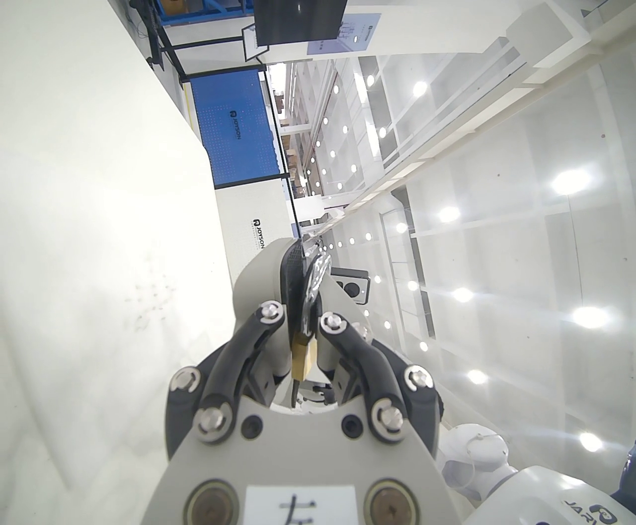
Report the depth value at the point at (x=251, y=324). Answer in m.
0.089 m
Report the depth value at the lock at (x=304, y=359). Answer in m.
0.119 m
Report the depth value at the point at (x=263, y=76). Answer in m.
2.974 m
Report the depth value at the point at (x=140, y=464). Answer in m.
0.184 m
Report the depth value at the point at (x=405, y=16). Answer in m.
2.500 m
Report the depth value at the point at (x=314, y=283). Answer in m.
0.115 m
